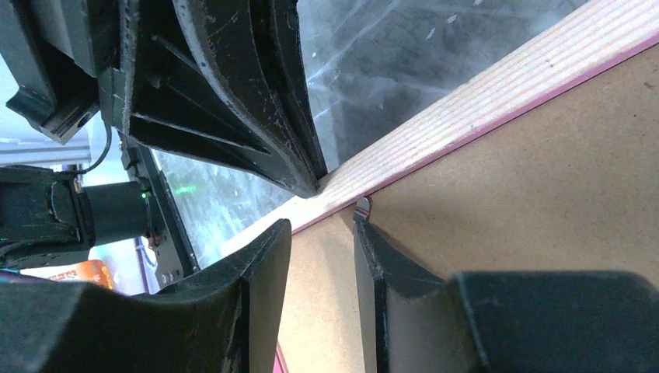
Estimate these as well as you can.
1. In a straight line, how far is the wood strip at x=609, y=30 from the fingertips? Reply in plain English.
Around 0.114 metres, I'd say.
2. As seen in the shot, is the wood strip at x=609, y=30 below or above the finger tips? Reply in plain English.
The wood strip at x=609, y=30 appears above the finger tips in the shot.
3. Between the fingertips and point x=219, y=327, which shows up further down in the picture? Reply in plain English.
Point x=219, y=327 is further down in the picture.
